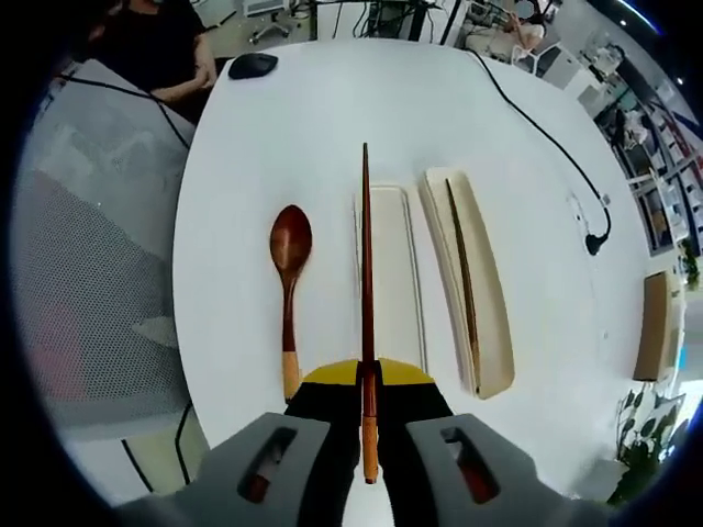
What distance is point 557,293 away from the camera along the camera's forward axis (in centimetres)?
22.6

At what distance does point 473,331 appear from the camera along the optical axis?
193 millimetres

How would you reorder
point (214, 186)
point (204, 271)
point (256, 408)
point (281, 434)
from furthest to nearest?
point (214, 186), point (204, 271), point (256, 408), point (281, 434)

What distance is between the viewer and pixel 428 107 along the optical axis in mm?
282

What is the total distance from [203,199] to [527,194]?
16.46 inches

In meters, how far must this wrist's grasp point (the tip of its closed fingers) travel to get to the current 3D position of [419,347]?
0.085

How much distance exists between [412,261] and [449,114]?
241 mm

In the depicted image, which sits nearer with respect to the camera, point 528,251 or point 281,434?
point 281,434

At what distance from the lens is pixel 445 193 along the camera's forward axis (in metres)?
0.236

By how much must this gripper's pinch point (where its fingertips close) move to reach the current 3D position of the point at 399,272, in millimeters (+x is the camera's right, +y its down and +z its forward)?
(22, -40, 86)

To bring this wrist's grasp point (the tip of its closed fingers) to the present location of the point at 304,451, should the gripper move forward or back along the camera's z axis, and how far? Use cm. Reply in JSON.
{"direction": "back", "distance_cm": 8.4}

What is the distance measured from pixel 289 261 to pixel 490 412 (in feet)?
0.867

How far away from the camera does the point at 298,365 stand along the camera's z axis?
0.596 ft

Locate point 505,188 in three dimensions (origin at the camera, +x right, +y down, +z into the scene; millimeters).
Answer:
(188, -90, 256)

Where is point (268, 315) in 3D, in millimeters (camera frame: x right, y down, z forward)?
(-86, 54, 194)

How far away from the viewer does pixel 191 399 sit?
6.34 inches

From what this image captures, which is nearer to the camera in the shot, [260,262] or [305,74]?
[260,262]

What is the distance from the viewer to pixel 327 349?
0.192 meters

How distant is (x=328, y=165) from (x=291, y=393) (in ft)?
0.764

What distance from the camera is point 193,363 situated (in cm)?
17.2

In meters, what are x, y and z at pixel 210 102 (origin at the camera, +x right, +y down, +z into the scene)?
(-0.259, -0.260, 0.263)

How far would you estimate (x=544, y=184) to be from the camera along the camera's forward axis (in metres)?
0.269

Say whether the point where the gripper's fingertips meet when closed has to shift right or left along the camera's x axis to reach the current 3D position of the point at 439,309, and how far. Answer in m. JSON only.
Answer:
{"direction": "right", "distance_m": 0.061}

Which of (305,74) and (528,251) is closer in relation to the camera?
(528,251)

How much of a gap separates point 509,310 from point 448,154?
0.656ft

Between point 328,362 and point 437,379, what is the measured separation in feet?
0.340

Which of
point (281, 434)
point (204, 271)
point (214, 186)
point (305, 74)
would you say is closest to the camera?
point (281, 434)
